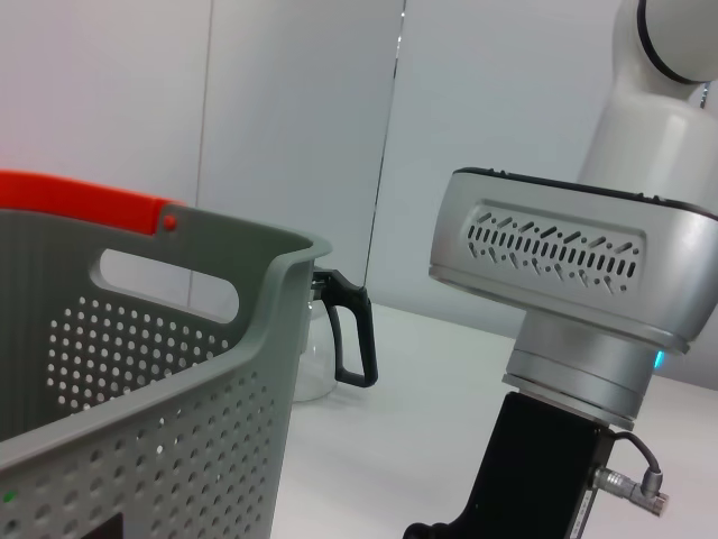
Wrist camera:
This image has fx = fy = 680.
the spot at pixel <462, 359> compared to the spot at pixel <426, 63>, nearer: the spot at pixel <462, 359>
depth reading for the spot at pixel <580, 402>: 29.8 centimetres
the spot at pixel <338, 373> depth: 63.1 centimetres
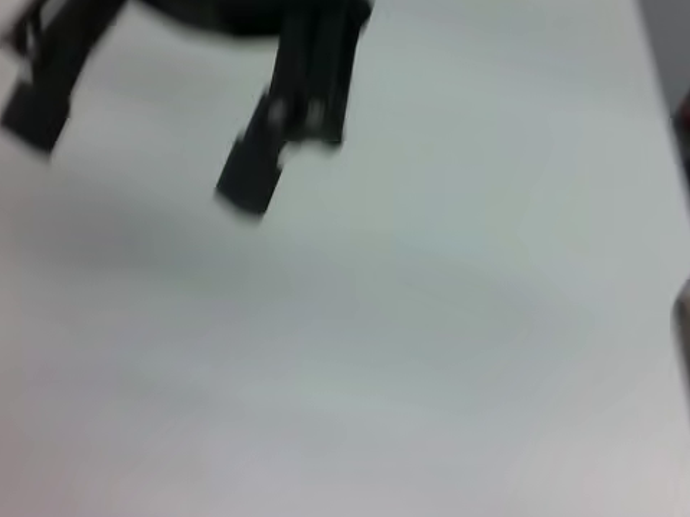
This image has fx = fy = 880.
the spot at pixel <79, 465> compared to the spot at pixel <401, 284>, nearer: the spot at pixel <79, 465>
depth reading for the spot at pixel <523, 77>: 51.8 centimetres
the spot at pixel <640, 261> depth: 43.6 centimetres
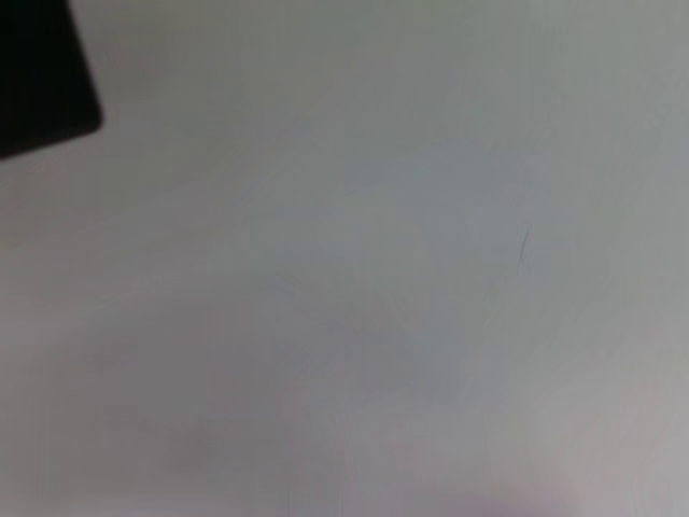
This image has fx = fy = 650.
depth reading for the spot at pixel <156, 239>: 20.5 centimetres
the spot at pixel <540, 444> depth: 18.9 centimetres
